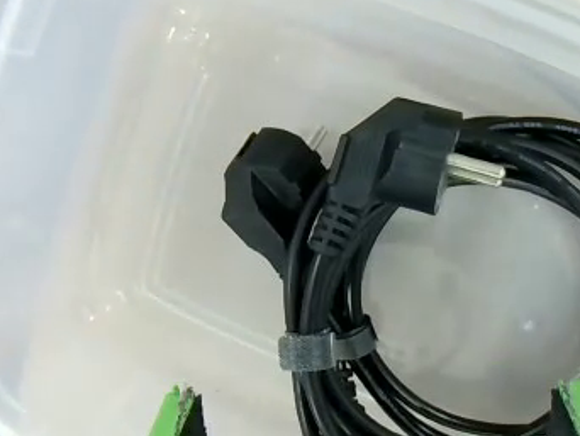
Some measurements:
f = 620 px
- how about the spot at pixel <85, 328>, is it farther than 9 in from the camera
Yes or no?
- Yes.
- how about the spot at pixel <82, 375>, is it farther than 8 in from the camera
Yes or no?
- Yes.
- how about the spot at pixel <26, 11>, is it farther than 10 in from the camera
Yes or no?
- No.
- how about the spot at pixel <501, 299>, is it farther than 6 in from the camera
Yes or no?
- Yes.
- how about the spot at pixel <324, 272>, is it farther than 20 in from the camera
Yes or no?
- No.
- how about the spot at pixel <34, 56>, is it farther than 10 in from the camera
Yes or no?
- No.
